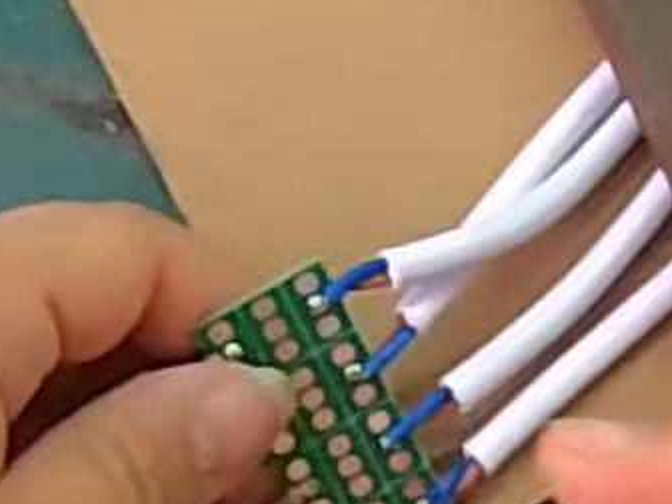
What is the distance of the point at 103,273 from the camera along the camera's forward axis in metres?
0.20

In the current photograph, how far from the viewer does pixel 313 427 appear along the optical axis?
226 mm

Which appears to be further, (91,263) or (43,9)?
(43,9)

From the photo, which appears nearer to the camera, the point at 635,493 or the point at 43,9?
the point at 635,493

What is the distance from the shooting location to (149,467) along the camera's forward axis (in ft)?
0.66

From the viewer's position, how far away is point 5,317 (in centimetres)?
18.5

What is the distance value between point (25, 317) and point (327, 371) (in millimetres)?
52

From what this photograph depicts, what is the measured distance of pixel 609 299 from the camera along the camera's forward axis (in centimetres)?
24.0

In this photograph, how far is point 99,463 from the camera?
0.639ft

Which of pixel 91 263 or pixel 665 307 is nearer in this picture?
pixel 91 263

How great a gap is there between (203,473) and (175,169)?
0.07 metres

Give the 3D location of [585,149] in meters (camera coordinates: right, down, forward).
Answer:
(0.041, -0.017, 0.245)

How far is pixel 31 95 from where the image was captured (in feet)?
0.88

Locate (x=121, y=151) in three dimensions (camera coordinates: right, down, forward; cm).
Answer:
(-3.7, -1.8, 26.3)

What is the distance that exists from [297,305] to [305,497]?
31 millimetres

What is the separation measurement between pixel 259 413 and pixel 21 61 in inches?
3.62

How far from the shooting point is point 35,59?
0.27 meters

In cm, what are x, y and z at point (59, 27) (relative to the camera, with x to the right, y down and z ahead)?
(-4.9, -4.0, 27.1)

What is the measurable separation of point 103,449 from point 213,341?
0.086 feet

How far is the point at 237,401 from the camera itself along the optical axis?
212mm

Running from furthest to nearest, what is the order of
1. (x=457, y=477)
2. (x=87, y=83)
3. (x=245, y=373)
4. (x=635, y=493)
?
(x=87, y=83), (x=457, y=477), (x=245, y=373), (x=635, y=493)

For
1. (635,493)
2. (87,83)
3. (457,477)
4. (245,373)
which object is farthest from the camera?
(87,83)
